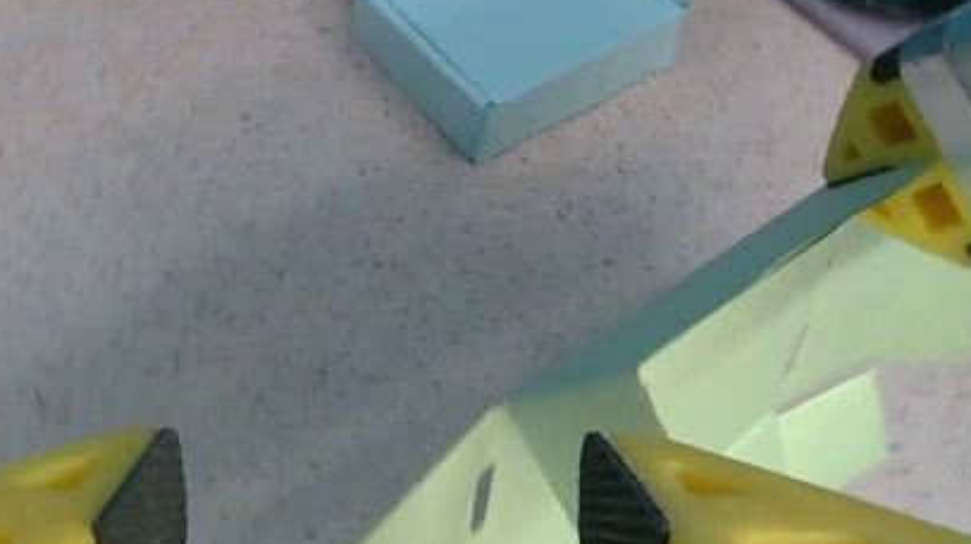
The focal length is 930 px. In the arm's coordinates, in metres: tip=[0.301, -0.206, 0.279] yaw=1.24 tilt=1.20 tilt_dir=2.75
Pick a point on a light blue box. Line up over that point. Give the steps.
Light blue box: at (526, 25)
Spot straight below the gripper: below the picture
Error right in the picture ≈ 0.104 m
Error up in the picture ≈ 0.326 m
Picture right, in the arm's axes = (cos(yaw), sin(yaw)) = (cos(1.24), sin(1.24)) = (0.325, 0.946)
Picture up, in the arm's axes = (-sin(yaw), cos(yaw)) = (-0.946, 0.325)
Move = error right × picture right + error up × picture up = 0.104 × (0.325, 0.946) + 0.326 × (-0.946, 0.325) = (-0.275, 0.204) m
Goal = tip + move = (0.301, -0.206) + (-0.275, 0.204) = (0.026, -0.002) m
Distance to move = √((-0.275)² + 0.204²) = 0.342 m
Lined up to begin with (within 0.02 m)? 0.342 ≥ 0.02, so no
